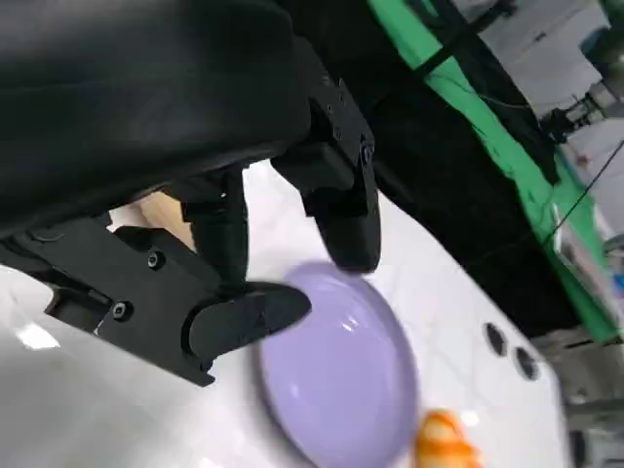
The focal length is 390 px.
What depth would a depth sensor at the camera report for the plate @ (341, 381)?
0.367 m
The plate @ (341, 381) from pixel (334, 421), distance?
0.039 m
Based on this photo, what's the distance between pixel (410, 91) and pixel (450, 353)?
0.551 m
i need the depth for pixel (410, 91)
0.812 m
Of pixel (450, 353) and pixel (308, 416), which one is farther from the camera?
pixel (450, 353)
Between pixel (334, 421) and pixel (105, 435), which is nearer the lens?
pixel (105, 435)
